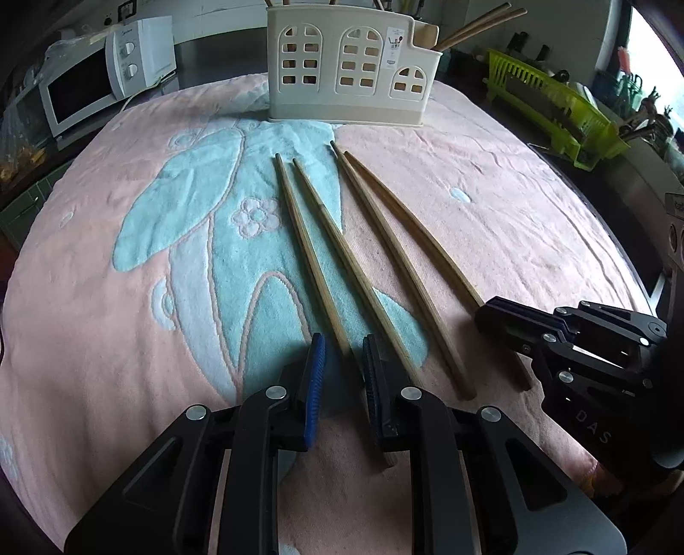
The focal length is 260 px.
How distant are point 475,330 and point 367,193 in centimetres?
12.3

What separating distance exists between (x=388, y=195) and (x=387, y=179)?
0.085 ft

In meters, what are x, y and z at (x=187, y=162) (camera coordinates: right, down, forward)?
(-0.150, -0.109, 0.203)

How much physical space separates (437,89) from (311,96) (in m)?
0.38

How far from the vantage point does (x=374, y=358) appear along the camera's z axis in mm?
99

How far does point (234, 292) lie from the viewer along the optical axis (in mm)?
139

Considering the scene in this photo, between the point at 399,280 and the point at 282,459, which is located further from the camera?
the point at 399,280

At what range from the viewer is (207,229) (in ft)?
0.53

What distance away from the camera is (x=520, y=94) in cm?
47.4

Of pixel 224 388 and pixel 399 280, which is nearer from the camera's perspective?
pixel 224 388

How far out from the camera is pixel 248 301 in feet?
0.45

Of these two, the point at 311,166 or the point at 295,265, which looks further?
the point at 311,166

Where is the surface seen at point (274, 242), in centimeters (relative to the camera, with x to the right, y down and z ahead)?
(-4.4, -2.1, 16.2)

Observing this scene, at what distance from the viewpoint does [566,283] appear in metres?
0.17

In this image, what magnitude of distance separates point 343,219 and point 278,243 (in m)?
0.05

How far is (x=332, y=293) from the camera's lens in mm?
145

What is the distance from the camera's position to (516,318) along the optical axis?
11.6 centimetres
